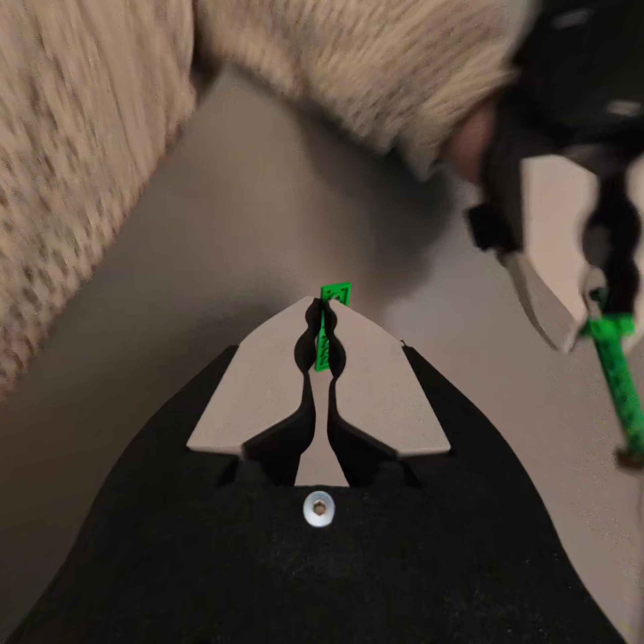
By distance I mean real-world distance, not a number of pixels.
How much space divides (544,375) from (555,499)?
0.114 m

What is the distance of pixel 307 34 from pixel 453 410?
0.228 meters

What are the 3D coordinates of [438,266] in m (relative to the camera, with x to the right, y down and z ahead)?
(0.100, -0.048, 0.232)

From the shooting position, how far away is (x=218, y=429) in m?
0.067

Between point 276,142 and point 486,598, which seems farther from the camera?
point 276,142

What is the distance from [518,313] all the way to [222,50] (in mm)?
317

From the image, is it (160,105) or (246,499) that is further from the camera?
(160,105)

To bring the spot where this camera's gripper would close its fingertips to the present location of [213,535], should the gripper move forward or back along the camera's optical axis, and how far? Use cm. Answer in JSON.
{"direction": "back", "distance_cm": 9.8}

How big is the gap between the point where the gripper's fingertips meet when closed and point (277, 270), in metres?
0.062

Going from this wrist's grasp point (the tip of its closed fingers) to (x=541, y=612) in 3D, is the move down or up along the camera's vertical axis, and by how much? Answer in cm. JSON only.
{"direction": "down", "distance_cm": 5.1}

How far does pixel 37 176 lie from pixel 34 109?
1.10 inches

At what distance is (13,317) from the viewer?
14.0 centimetres

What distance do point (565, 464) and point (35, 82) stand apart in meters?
0.437

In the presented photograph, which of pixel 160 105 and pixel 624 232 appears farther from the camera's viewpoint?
pixel 160 105

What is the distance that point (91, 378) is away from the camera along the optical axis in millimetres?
154

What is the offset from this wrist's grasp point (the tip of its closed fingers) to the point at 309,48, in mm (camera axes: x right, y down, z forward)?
(-8, -164, 28)

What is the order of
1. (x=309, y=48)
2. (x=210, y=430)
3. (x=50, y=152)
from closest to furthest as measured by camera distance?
(x=210, y=430), (x=50, y=152), (x=309, y=48)

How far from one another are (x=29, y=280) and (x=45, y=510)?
0.122 m

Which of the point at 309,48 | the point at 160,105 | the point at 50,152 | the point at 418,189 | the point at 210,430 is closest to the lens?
the point at 210,430

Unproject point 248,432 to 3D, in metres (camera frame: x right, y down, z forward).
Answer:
(-0.018, 0.027, 0.067)

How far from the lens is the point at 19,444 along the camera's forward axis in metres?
0.143

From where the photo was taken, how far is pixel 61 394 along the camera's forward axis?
0.150m

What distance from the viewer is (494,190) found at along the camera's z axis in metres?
0.126

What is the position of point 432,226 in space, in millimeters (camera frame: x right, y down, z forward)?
(95, -82, 232)

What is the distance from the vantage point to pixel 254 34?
0.588ft

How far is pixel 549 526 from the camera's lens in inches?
2.00

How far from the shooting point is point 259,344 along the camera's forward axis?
0.313ft
